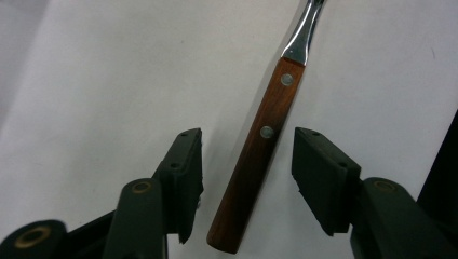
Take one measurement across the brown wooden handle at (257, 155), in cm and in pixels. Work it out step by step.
Physical span ≈ 1.4 cm
Edge pixels: (242, 150), (269, 160)
Span in the image = √((269 − 242)² + (160 − 150)²) = 29 px
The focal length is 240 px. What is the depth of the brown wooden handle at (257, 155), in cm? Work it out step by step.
Distance = focal length × physical span / span in the image = 240 × 1.4 / 29 = 11.6 cm
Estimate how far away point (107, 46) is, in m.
0.125
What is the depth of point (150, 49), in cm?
12.4
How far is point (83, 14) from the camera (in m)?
0.125
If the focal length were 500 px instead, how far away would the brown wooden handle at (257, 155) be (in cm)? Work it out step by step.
Distance = focal length × physical span / span in the image = 500 × 1.4 / 29 = 24.1 cm
